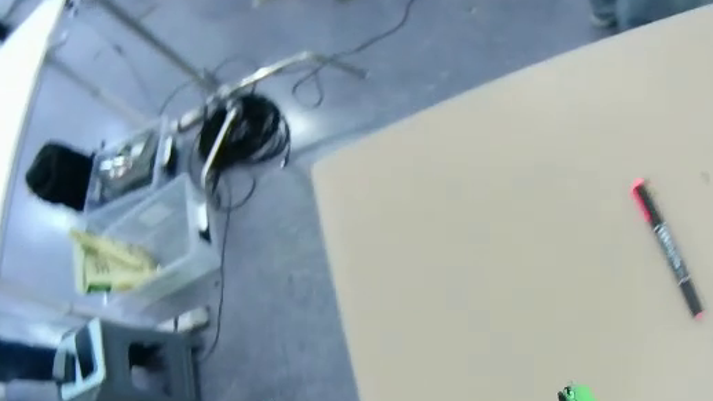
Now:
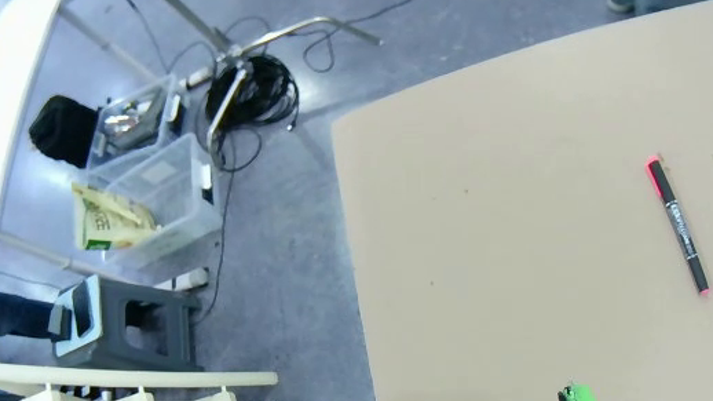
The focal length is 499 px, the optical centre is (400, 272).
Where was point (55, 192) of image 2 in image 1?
[55, 236]
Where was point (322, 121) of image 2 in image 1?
[314, 157]
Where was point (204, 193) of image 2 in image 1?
[201, 233]
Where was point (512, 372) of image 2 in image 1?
out of view
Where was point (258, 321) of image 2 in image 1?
[261, 359]
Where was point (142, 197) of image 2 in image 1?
[140, 240]
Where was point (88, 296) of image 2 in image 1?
[91, 340]
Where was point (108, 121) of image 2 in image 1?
[102, 166]
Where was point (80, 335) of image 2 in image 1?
[84, 378]
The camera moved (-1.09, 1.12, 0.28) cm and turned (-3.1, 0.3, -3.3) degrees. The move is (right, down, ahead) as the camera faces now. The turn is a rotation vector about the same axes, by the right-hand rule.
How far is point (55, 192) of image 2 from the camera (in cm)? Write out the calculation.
Same point in image 1: (55, 236)
Lens distortion: too large to triangulate
Depth ≈ 230.3 cm
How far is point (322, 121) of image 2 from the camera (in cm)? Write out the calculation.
Same point in image 1: (314, 157)
Lens distortion: small
Corrected for the turn = (314, 157) rotated by (3.1, -0.3, 3.3) degrees = (318, 123)
Shift in x = 318 − 322 = -4 px, too small to triangulate
Depth ≈ 171.8 cm
